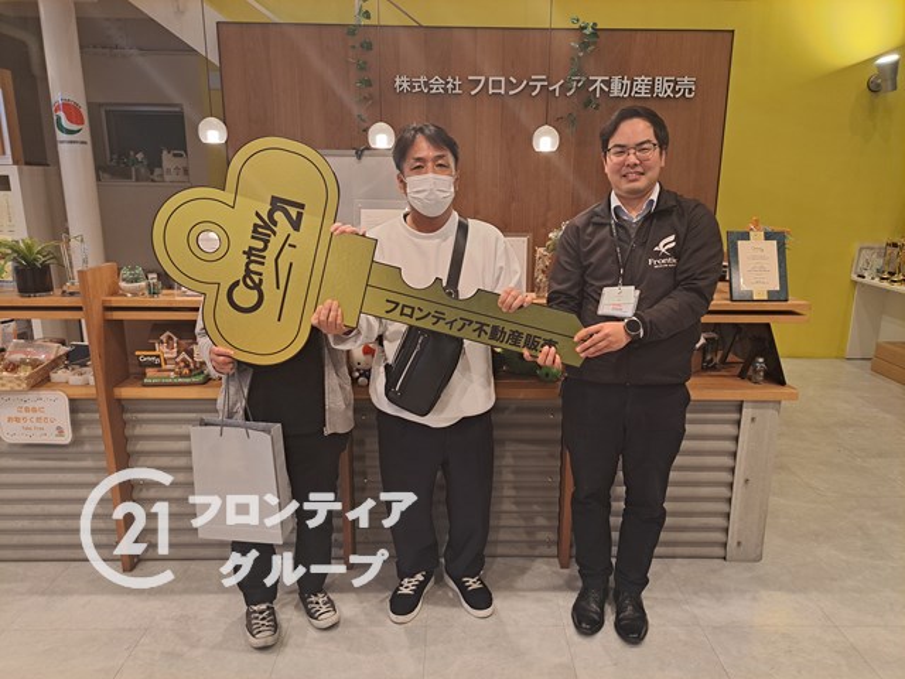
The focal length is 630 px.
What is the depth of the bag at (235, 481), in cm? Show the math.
Endpoints: (241, 421), (241, 542)
Real span ≈ 34.6 cm
Apparent span = 542 − 421 = 121 px
Depth = focal length × real span ÷ apparent span = 630 × 34.6 ÷ 121 = 180.1 cm
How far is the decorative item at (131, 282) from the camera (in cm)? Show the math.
Endpoints: (132, 265), (132, 295)
Real span ≈ 10.8 cm
Apparent span = 295 − 265 = 30 px
Depth = focal length × real span ÷ apparent span = 630 × 10.8 ÷ 30 = 226.8 cm
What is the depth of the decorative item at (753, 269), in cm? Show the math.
Endpoints: (757, 229), (757, 301)
Real span ≈ 25.7 cm
Apparent span = 301 − 229 = 72 px
Depth = focal length × real span ÷ apparent span = 630 × 25.7 ÷ 72 = 224.9 cm
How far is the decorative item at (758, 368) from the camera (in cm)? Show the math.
Endpoints: (759, 356), (754, 383)
Real span ≈ 11.0 cm
Apparent span = √((759 − 754)² + (383 − 356)²) = 27 px
Depth = focal length × real span ÷ apparent span = 630 × 11.0 ÷ 27 = 256.7 cm
